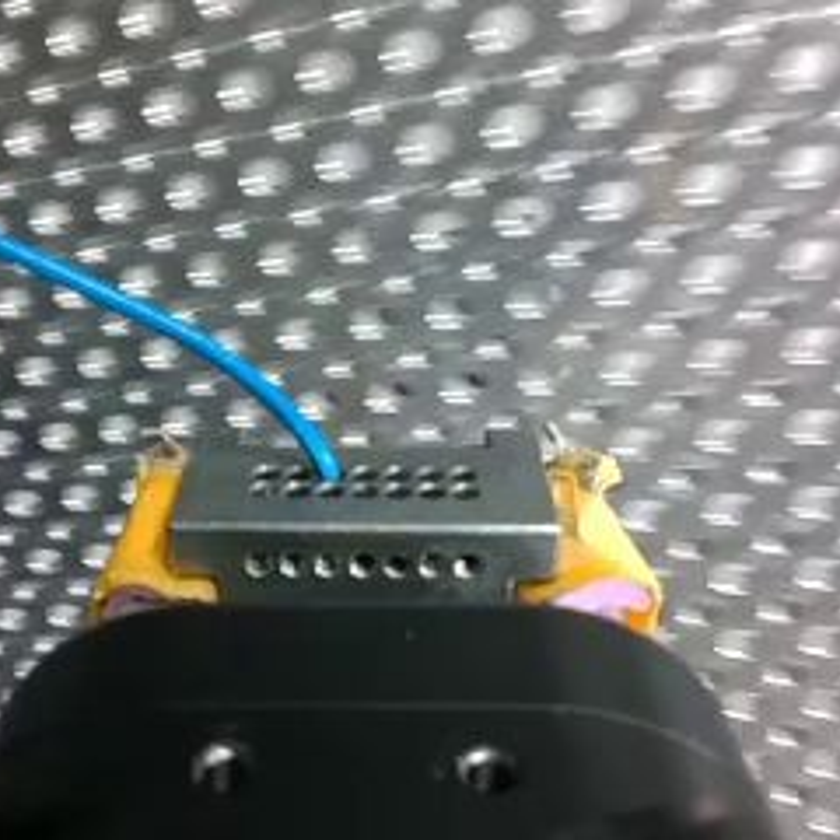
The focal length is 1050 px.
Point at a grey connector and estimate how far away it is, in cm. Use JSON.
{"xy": [376, 537], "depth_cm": 11.0}
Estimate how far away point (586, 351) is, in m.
0.26
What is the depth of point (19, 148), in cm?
26.9
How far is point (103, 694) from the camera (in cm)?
8.0
